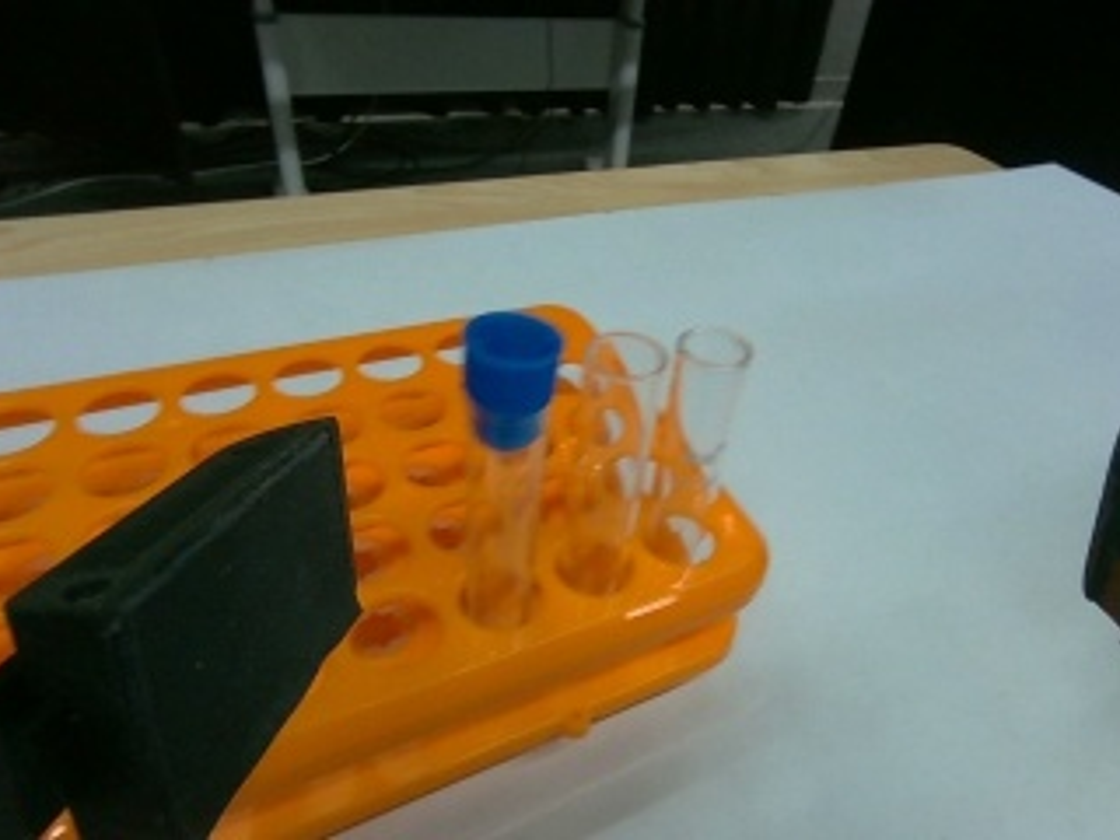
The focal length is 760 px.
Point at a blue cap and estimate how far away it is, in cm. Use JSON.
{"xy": [509, 358], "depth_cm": 11.8}
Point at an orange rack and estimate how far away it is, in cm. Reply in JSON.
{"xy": [439, 694], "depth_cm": 14.8}
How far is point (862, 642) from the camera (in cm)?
22.6
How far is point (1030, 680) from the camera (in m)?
0.224
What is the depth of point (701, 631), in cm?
19.1
